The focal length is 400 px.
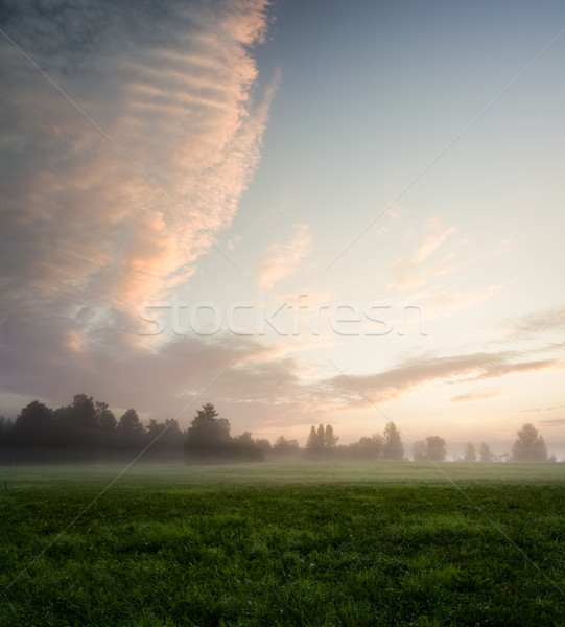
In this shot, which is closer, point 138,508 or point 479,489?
point 138,508

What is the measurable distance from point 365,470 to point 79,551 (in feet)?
201

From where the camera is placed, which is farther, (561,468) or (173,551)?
(561,468)

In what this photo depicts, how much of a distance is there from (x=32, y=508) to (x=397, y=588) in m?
18.7

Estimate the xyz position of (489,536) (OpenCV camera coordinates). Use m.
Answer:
(6.36, 6.85, 12.19)

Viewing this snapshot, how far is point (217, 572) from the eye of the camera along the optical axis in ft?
31.8

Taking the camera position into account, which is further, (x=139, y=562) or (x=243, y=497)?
(x=243, y=497)

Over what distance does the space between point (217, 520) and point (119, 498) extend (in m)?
10.9

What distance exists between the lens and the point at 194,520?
15.1 m

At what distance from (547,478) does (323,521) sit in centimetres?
3946

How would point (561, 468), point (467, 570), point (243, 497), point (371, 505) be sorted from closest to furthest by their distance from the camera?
point (467, 570) < point (371, 505) < point (243, 497) < point (561, 468)

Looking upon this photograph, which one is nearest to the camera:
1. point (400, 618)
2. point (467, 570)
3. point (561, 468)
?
point (400, 618)

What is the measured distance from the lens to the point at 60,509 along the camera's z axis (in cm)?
1889

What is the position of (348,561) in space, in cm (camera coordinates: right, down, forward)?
(169, 635, 1016)

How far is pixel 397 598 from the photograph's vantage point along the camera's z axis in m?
8.05

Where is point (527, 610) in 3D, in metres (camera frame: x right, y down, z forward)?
(4.63, 5.61, 7.49)

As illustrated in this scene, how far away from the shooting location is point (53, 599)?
8664mm

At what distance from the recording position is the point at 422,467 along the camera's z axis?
7888 cm

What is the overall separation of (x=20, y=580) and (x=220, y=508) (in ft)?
31.2

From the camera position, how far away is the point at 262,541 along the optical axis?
11953mm

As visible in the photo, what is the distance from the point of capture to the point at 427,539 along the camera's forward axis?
12078 millimetres

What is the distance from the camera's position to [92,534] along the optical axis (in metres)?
13.6

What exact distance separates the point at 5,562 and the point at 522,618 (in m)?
12.6
